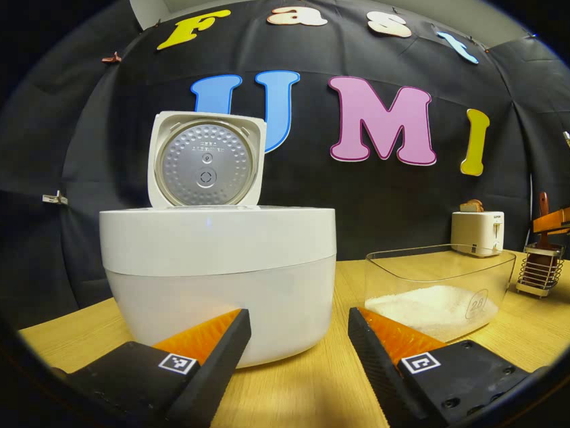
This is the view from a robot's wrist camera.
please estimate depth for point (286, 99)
Roughly 0.524 metres

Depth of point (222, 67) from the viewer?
Roughly 0.507 metres

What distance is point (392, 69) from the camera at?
Roughly 0.491 metres

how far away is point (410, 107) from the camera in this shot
Roughly 0.502 metres

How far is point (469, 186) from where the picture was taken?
Roughly 0.561 metres

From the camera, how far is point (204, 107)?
Roughly 0.524 metres

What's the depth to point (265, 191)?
Roughly 0.594 metres

